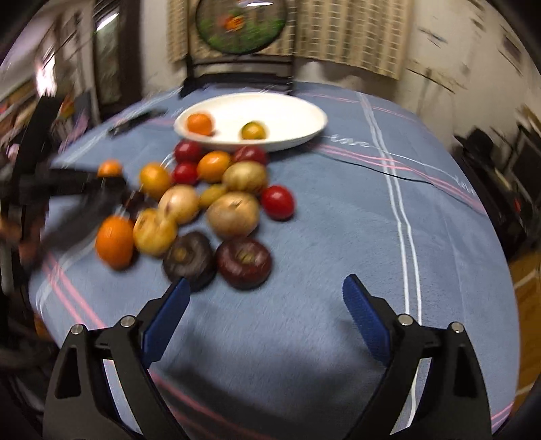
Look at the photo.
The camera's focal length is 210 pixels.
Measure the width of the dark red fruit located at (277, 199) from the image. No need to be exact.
approx. 28 mm
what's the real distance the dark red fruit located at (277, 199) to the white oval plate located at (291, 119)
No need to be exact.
approx. 242 mm
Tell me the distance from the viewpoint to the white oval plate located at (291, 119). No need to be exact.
approx. 353 mm
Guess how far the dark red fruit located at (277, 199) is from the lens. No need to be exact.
approx. 183 mm
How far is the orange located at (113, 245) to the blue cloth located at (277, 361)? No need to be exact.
approx. 147 mm
